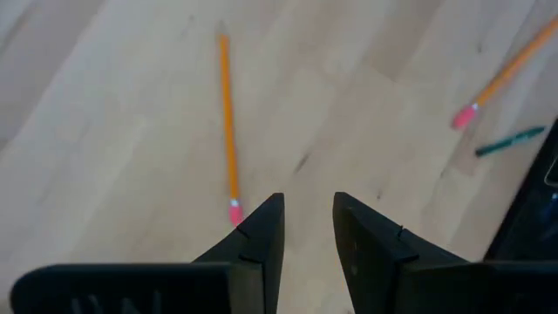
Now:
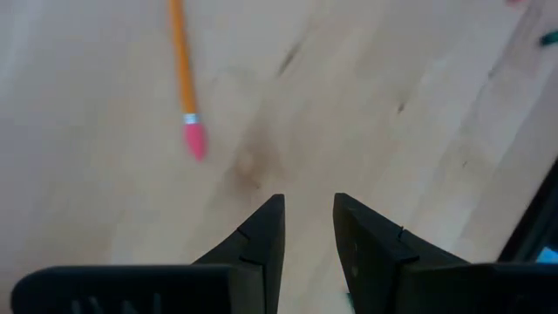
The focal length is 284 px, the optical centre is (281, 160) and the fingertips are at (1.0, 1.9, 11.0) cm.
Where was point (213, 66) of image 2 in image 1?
[251, 164]
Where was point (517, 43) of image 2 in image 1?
[459, 153]
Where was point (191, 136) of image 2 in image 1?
[233, 216]
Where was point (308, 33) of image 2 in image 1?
[314, 146]
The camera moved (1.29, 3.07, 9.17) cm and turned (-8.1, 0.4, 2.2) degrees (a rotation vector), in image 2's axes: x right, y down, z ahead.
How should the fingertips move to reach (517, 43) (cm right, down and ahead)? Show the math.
In image 1: (459, 153)
Lens distortion: small
With the camera's turn undone = (459, 153) rotated by (8.1, -0.4, -2.2) degrees = (458, 106)
Disparity in y = 106 - 43 = 63 px
Pixels from centre = 106 - 160 = -54 px
Depth = (focal length · move down - pixels from centre · move ahead) / disparity = (284 · 3.07 - (-54) · 9.17) / 63 = (871.88 - (-495.18)) / 63 = 1367.06 / 63 = 21.7 cm
Right of the camera ≈ 18.3 cm
Down from the camera ≈ -9.1 cm
Offset = (right, down, depth) - fingertips = (18.3, -9.1, 21.7) - (1.0, 1.9, 11.0) = (17.3, -11.0, 10.7) cm
Between the fingers? no
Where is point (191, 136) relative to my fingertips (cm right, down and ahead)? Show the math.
In image 1: (233, 216)
Lens distortion: small
With the camera's turn undone = (233, 216) rotated by (8.1, -0.4, -2.2) degrees = (233, 177)
Disparity in x = 233 - 191 = 42 px
Pixels from centre = 233 - 281 = -48 px
Depth = (focal length · move right - pixels from centre · move ahead) / disparity = (284 · 1.29 - (-48) · 9.17) / 42 = (366.36 - (-440.16)) / 42 = 806.52 / 42 = 19.2 cm
Right of the camera = (x - centre x) · depth / focal length = (191 - 281) · 19.2 / 284 = -6.1 cm
Down from the camera = (y - centre y) · depth / focal length = (136 - 160) · 19.2 / 284 = -1.6 cm
Offset = (right, down, depth) - fingertips = (-6.1, -1.6, 19.2) - (1.0, 1.9, 11.0) = (-7.1, -3.5, 8.2) cm
Between the fingers? no
